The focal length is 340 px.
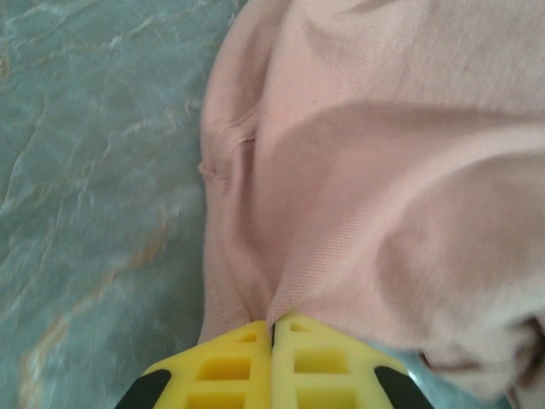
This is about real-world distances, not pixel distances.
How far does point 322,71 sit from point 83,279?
12.9 centimetres

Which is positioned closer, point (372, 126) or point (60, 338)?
point (60, 338)

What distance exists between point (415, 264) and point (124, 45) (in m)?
0.148

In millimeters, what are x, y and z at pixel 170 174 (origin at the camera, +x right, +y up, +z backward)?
(-40, 13, -139)

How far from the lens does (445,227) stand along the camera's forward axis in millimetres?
134

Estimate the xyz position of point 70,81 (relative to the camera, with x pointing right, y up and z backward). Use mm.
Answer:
(-79, 49, -132)

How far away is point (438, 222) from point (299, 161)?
0.061m

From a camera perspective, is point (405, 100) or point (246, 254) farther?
point (405, 100)

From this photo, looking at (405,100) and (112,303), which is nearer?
(112,303)

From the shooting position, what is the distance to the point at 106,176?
13.2cm

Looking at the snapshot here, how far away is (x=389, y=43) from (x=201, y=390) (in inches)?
6.05

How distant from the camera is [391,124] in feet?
0.481

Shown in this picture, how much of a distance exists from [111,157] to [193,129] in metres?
0.035

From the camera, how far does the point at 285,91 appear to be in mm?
140

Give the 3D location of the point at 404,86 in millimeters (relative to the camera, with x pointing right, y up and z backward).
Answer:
(62, 54, -151)

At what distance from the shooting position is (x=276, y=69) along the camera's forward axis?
0.139 m

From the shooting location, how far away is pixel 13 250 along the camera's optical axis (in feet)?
0.397

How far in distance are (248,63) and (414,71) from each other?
0.247ft

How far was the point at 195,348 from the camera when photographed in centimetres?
7.4

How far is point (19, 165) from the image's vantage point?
0.408 ft

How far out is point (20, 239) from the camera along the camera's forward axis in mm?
122
